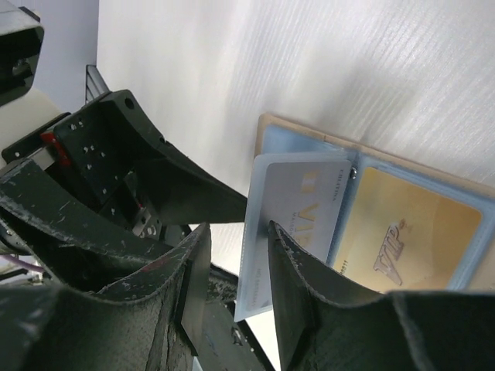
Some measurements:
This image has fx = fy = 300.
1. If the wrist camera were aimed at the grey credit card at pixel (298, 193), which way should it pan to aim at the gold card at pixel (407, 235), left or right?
right
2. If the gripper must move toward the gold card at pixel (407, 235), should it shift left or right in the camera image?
right
